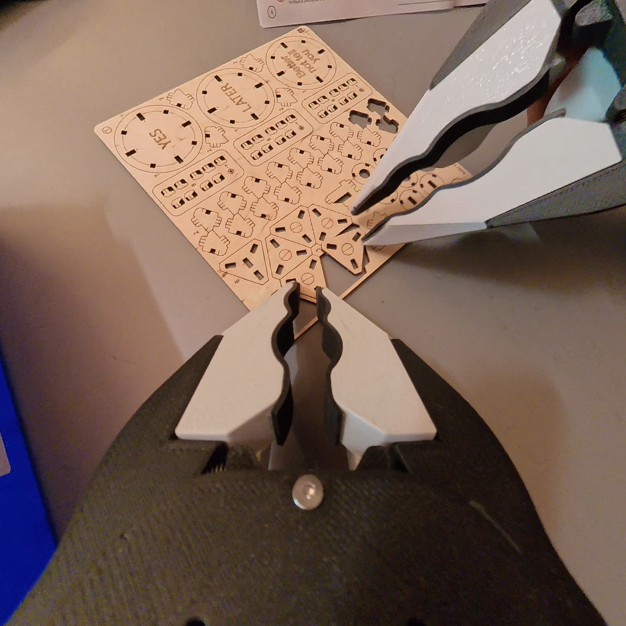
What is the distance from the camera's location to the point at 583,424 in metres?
0.154

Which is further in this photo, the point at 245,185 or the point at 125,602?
the point at 245,185

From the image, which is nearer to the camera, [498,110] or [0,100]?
[498,110]

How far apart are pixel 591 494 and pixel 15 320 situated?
325mm

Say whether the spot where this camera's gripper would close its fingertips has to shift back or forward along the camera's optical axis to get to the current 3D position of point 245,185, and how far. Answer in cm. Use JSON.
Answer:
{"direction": "forward", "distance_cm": 1.9}

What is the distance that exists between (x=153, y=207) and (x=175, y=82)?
0.333ft

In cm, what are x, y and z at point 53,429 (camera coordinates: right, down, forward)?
(-12.6, 5.7, 12.8)

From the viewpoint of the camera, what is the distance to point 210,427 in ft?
0.215

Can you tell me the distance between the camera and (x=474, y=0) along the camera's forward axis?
9.33 inches

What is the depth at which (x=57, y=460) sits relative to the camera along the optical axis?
0.410 ft

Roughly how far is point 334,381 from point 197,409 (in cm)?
3.8

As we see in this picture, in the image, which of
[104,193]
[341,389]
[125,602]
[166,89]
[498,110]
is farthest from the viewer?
[166,89]

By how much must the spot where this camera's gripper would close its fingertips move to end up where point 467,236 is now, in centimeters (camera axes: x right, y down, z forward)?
(10.5, -3.8, 2.7)

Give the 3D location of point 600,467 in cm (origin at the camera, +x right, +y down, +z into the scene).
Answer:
(16.3, 8.8, 14.9)

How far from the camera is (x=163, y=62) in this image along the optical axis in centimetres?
19.0

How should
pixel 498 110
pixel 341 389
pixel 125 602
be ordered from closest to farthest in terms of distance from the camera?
pixel 125 602 → pixel 341 389 → pixel 498 110

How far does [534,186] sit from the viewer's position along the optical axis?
102 millimetres

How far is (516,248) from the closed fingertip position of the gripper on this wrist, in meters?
0.146

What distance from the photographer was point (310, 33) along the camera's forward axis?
8.31 inches

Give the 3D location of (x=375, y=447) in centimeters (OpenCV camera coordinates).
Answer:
(1.5, 3.2, 6.3)

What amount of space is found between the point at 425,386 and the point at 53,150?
9.71 inches

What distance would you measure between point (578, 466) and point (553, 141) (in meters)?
0.170

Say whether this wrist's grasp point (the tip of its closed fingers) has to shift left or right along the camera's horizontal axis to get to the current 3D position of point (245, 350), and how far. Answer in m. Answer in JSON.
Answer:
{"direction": "left", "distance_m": 0.023}

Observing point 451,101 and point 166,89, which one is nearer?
point 451,101

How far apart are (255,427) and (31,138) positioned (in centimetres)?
23.5

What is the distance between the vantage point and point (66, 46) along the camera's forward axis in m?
0.185

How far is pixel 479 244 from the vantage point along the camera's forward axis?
179 millimetres
